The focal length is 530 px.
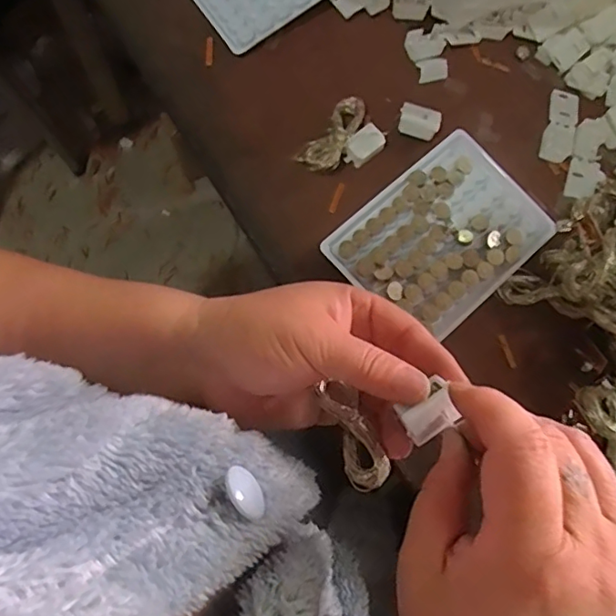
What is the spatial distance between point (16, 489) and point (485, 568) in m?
0.14

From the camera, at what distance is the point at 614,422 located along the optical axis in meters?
0.32

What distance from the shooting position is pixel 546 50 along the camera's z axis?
15.51 inches

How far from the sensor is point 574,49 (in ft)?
1.28

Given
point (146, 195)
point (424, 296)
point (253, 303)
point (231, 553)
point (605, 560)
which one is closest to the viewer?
point (605, 560)

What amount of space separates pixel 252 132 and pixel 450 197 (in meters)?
0.14

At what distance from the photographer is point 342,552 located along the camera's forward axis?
33.1 centimetres

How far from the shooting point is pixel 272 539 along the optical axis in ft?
0.67

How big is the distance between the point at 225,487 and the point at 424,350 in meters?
0.11

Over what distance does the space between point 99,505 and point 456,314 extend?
0.23m

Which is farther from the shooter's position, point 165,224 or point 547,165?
point 165,224

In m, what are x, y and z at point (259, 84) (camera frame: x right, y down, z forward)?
(-0.034, -0.156, 0.372)

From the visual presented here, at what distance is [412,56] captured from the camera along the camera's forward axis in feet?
1.27

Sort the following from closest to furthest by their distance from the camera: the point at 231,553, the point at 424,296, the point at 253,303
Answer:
the point at 231,553
the point at 253,303
the point at 424,296

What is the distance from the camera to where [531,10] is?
39.8cm

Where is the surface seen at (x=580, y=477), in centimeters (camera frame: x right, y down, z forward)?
(9.0, 5.6, 17.5)

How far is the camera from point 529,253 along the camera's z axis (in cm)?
34.7

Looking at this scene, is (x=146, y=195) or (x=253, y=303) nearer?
(x=253, y=303)

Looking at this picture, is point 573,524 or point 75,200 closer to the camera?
point 573,524

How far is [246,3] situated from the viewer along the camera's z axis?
0.38 meters

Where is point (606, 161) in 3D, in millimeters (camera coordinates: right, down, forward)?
(215, -105, 383)

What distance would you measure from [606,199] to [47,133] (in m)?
1.19

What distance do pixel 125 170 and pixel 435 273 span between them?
954 millimetres
